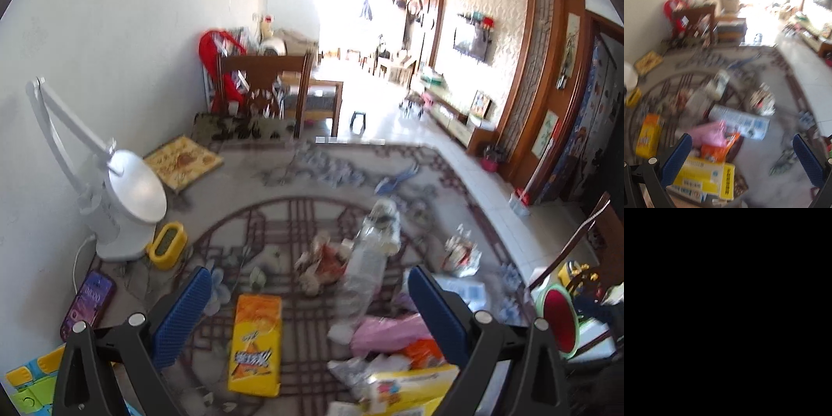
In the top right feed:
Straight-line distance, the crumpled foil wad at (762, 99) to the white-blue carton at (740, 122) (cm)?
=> Roughly 8.8 cm.
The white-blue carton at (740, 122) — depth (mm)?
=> Roughly 271 mm.
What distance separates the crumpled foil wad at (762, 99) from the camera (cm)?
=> Roughly 30.9 cm.
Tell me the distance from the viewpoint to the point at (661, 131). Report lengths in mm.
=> Roughly 318 mm.
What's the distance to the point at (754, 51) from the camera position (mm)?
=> Roughly 545 mm.
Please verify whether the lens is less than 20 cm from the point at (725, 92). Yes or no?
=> No.
